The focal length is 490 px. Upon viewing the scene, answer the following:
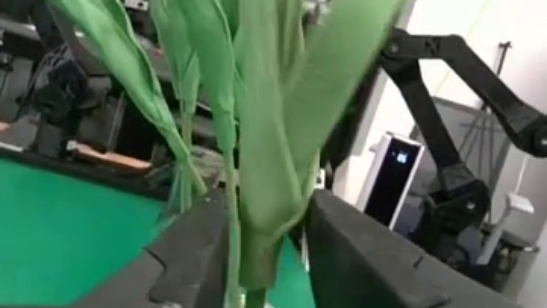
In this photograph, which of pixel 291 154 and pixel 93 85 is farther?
pixel 93 85

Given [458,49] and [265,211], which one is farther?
[458,49]

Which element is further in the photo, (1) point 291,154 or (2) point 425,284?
(1) point 291,154

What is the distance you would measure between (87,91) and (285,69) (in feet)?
1.96

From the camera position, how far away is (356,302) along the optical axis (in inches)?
2.96

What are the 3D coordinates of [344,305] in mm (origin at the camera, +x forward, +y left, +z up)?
(79, -11, -24)

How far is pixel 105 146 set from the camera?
79.9 centimetres

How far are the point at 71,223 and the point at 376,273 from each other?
0.54 metres

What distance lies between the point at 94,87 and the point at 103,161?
14.3 cm

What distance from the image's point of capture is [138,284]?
0.214 feet

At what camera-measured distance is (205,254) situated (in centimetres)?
7.7

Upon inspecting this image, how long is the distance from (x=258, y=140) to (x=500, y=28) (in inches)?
122.57

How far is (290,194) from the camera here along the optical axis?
10.2cm

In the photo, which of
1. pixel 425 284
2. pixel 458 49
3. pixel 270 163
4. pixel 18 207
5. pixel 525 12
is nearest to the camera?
pixel 425 284

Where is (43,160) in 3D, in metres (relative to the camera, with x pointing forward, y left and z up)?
(0.653, 0.322, -0.009)

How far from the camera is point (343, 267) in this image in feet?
0.27

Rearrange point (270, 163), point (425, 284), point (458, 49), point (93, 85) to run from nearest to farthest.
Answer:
point (425, 284), point (270, 163), point (93, 85), point (458, 49)

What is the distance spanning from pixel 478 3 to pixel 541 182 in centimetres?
103.5

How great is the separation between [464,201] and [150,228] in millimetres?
459

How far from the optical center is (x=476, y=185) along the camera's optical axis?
0.76m

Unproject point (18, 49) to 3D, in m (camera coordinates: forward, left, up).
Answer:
(0.960, 0.532, 0.218)

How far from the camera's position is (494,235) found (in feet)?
7.57

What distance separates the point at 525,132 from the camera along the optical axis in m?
0.68
